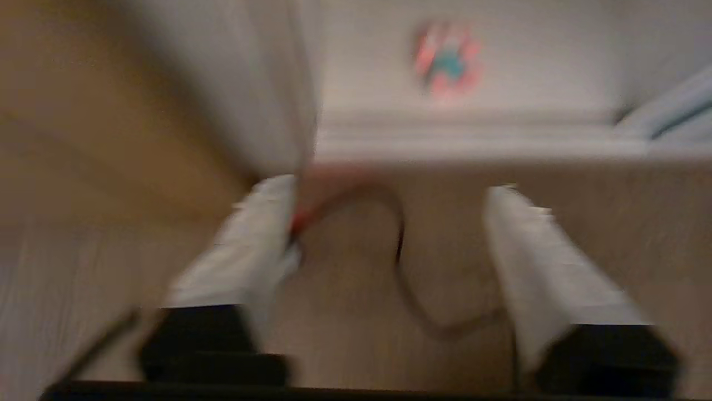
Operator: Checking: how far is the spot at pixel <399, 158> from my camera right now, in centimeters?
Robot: Approximately 84.8 cm.
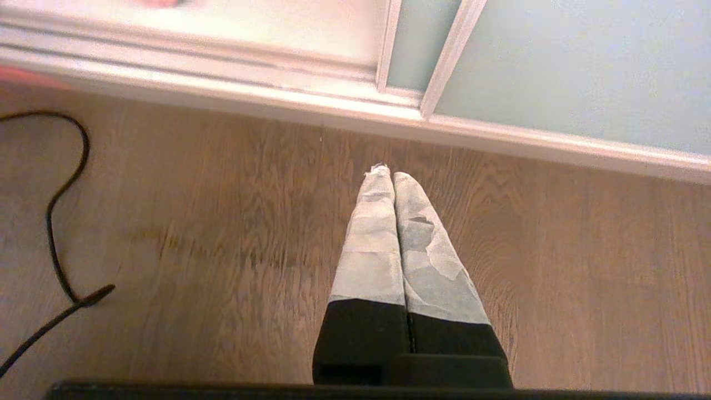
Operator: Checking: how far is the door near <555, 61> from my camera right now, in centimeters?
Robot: Approximately 44.5 cm.
